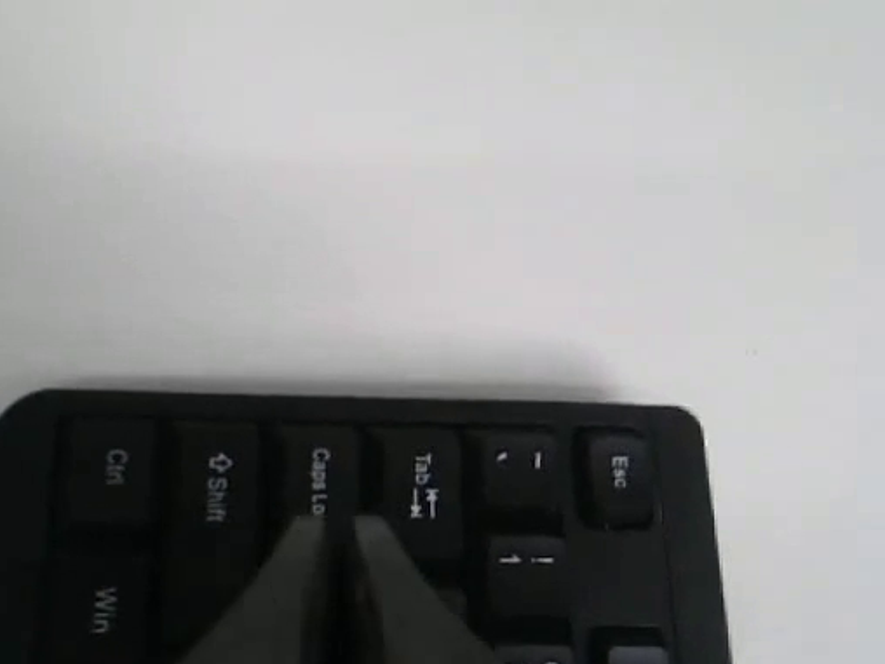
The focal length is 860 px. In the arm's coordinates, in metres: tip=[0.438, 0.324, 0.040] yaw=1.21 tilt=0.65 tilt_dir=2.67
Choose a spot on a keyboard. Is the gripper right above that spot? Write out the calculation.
Keyboard: at (128, 513)
Where the gripper would land: (304, 627)
Error right in the image ≈ -0.034 m
Error up in the image ≈ 0.018 m
Image right, in the arm's axes = (cos(yaw), sin(yaw)) = (cos(1.21), sin(1.21)) = (0.353, 0.936)
Image up, in the arm's axes = (-sin(yaw), cos(yaw)) = (-0.936, 0.353)
Move = error right × image right + error up × image up = -0.034 × (0.353, 0.936) + 0.018 × (-0.936, 0.353) = (-0.029, -0.025) m
Target = tip + move = (0.438, 0.324) + (-0.029, -0.025) = (0.409, 0.299) m
Length of the move = √((-0.029)² + (-0.025)²) = 0.038 m
Lined up (within 0.02 m)? 0.038 ≥ 0.02, so no
